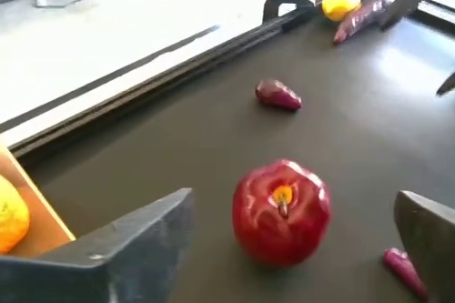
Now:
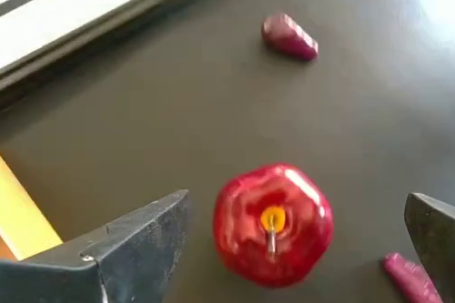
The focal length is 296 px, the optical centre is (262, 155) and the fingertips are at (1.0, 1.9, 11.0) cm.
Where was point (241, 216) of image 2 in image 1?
[258, 194]
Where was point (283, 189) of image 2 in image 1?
[289, 174]
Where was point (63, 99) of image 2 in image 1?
[91, 152]
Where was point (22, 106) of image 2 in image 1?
[55, 160]
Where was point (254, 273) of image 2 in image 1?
[271, 242]
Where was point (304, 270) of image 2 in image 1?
[312, 242]
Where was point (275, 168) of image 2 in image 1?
[280, 162]
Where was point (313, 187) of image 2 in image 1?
[312, 175]
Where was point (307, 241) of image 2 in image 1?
[312, 214]
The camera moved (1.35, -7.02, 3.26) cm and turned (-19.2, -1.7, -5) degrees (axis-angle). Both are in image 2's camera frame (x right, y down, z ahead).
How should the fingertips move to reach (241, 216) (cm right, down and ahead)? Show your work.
In image 1: (258, 194)
Lens distortion: small
Without the rotation = (258, 194) rotated by (19.2, 1.7, 5) degrees = (268, 94)
Parallax in y = 94 - 216 = -122 px
Pixels from centre = 94 - 155 = -61 px
Depth = (focal length × move down - pixels from centre × move ahead) / parallax = (296 × (-7.02) - (-61) × 3.26) / (-122) = (-2077.92 - (-198.86)) / (-122) = -1879.06 / (-122) = 15.4 cm
Right of the camera = (x - centre x) × depth / focal length = (241 - 262) × 15.4 / 296 = -1.1 cm
Down from the camera = (y - centre y) × depth / focal length = (216 - 155) × 15.4 / 296 = 3.2 cm
From the fingertips = (right, down, depth) - fingertips = (-1.1, 3.2, 15.4) - (1.0, 1.9, 11.0) = (-2.1, 1.3, 4.4) cm
Between the fingers? no
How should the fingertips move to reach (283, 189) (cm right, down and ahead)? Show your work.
In image 1: (289, 174)
Lens distortion: small
Without the rotation = (289, 174) rotated by (19.2, 1.7, 5) degrees = (302, 76)
Parallax in y = 76 - 189 = -113 px
Pixels from centre = 76 - 155 = -79 px
Depth = (focal length × move down - pixels from centre × move ahead) / parallax = (296 × (-7.02) - (-79) × 3.26) / (-113) = (-2077.92 - (-257.54)) / (-113) = -1820.38 / (-113) = 16.1 cm
Right of the camera = (x - centre x) × depth / focal length = (283 - 262) × 16.1 / 296 = 1.1 cm
Down from the camera = (y - centre y) × depth / focal length = (189 - 155) × 16.1 / 296 = 1.8 cm
From the fingertips = (right, down, depth) - fingertips = (1.1, 1.8, 16.1) - (1.0, 1.9, 11.0) = (0.1, -0.1, 5.1) cm
Between the fingers? no
